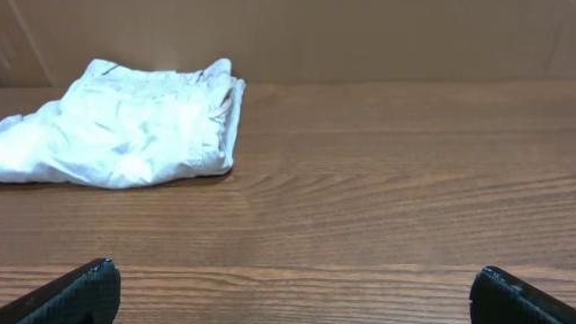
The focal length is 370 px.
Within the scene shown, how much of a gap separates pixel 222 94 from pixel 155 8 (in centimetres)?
21.1

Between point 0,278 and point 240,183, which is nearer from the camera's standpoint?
point 0,278

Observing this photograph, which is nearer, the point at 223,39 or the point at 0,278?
the point at 0,278

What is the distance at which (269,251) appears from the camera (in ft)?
1.019

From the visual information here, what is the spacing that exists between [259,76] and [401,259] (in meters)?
0.391

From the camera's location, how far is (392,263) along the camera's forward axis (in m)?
0.293

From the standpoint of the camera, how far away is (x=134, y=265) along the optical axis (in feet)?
0.997

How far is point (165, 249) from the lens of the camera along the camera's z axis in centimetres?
31.6

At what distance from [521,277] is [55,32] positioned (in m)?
0.674

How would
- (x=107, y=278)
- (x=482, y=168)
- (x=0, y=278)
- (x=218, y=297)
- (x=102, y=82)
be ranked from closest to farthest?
(x=107, y=278) → (x=218, y=297) → (x=0, y=278) → (x=482, y=168) → (x=102, y=82)

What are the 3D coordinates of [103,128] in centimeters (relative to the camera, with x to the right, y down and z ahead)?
(-20.7, -3.8, 42.3)

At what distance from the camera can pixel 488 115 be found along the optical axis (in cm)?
48.4

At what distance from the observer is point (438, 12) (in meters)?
0.519

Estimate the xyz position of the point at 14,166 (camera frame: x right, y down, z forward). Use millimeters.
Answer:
(-276, 4, 381)

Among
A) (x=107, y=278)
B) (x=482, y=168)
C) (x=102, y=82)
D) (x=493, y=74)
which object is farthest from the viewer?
(x=493, y=74)

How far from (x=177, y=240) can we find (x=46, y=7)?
17.94 inches

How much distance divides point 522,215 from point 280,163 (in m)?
0.239

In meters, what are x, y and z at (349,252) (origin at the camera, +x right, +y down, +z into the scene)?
(0.050, 0.073, 0.305)

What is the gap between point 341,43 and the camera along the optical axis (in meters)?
0.555

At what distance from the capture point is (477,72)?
0.570 meters

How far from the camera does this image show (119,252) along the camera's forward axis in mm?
318

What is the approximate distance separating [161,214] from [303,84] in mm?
326

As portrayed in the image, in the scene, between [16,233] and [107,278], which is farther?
[16,233]
